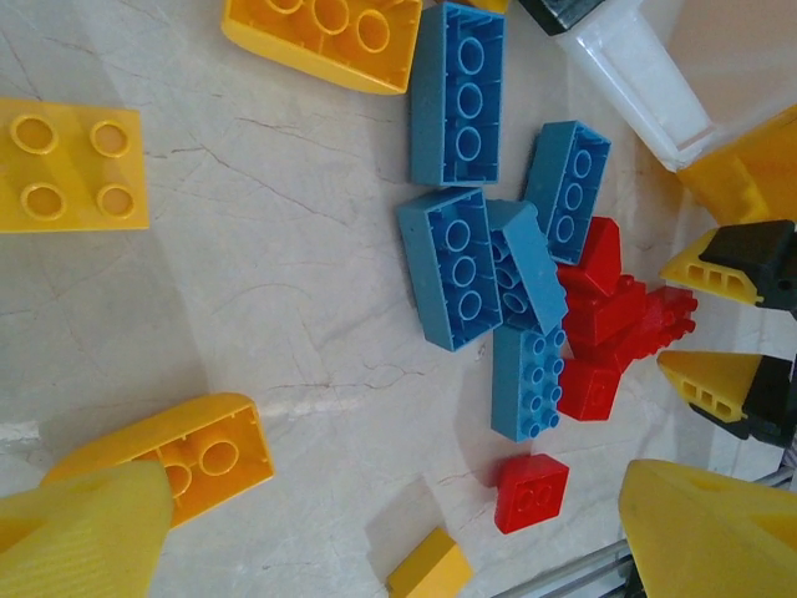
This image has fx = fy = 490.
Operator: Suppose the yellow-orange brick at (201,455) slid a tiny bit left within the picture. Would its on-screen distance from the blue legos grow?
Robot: Yes
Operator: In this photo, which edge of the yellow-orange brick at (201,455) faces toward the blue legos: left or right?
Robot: Right
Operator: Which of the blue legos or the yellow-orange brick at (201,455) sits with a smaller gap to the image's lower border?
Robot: The yellow-orange brick
